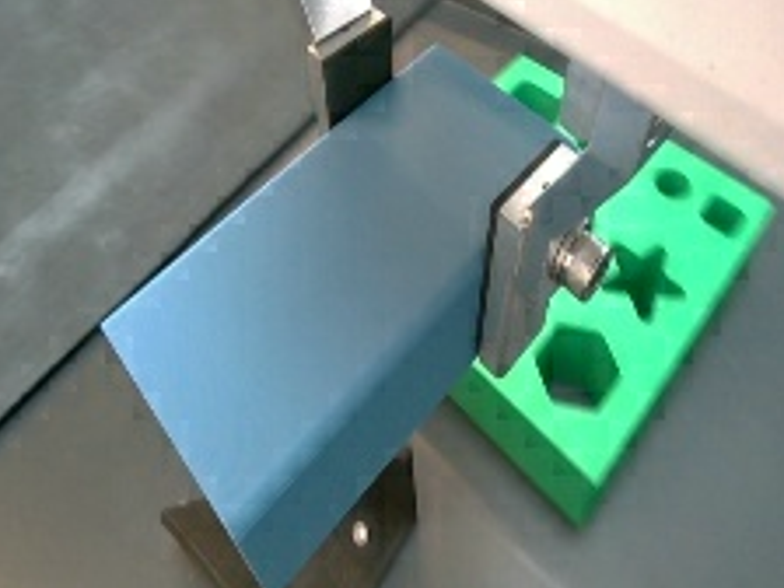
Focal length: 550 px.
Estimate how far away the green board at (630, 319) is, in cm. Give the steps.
True size ~ 23.2 cm
Endpoints: (515, 460), (739, 187)
Size in the image = sqrt((739 - 515)**2 + (460 - 187)**2) = 353 px
Distance from the camera = focal length * true size / size in the image = 550 * 23.2 / 353 = 36.1 cm
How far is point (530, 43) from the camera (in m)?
0.589
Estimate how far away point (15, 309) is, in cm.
41.9
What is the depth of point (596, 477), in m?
0.310
